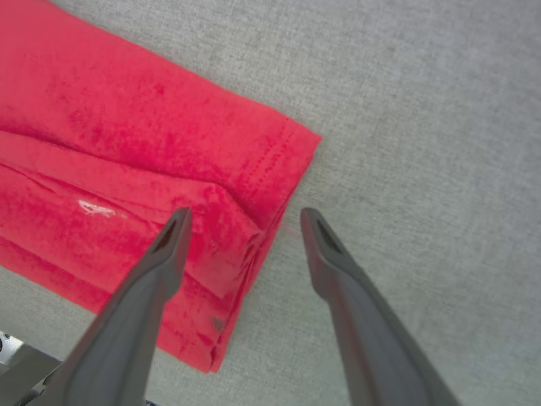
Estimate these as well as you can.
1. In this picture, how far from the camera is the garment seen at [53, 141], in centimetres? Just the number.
12.8
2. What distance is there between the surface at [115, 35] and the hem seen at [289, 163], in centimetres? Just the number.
10.5
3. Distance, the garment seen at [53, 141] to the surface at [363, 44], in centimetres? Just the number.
16.1
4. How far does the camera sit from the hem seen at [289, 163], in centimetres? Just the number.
13.0
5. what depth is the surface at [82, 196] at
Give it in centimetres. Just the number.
13.0
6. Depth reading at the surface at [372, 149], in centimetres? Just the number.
13.4
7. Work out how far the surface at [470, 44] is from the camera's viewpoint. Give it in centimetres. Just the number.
13.5
